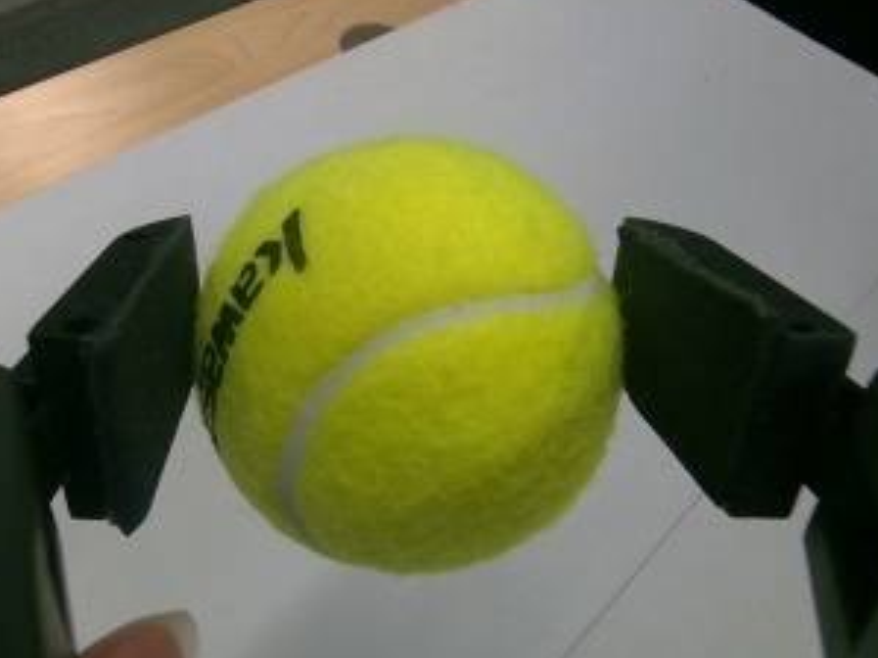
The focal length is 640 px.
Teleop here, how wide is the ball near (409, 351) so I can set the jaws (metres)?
About 0.054 m
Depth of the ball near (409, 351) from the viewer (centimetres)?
About 6.6 cm
